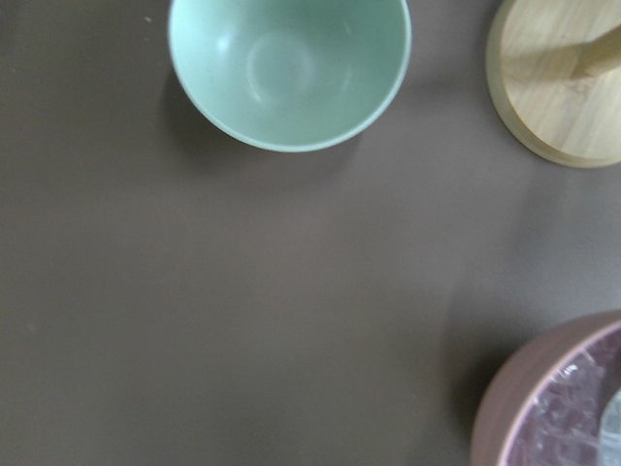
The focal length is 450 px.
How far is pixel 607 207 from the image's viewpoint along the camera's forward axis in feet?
1.080

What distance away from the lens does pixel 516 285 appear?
1.058 feet

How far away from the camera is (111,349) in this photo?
0.297 m

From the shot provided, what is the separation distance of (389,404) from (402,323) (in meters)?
0.057

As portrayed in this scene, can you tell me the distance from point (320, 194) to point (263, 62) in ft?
0.314

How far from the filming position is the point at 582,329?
233 millimetres

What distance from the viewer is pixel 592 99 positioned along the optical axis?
315mm

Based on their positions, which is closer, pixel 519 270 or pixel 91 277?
pixel 91 277

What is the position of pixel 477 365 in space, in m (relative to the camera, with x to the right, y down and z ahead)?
(0.118, 0.096, 0.320)

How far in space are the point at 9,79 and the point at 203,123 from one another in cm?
12.8

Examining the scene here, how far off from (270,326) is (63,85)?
211 mm

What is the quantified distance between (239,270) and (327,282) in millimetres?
61

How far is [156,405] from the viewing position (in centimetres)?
30.0

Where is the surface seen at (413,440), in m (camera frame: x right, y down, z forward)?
(0.072, 0.147, 0.316)

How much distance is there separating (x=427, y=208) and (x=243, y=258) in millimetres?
134

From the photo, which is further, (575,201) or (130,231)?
(575,201)

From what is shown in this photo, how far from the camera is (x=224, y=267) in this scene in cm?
30.4

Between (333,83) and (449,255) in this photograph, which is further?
(449,255)

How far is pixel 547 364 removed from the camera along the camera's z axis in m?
0.222

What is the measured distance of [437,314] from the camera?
0.318 m

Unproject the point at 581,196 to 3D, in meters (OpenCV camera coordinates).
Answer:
(0.197, -0.026, 0.327)
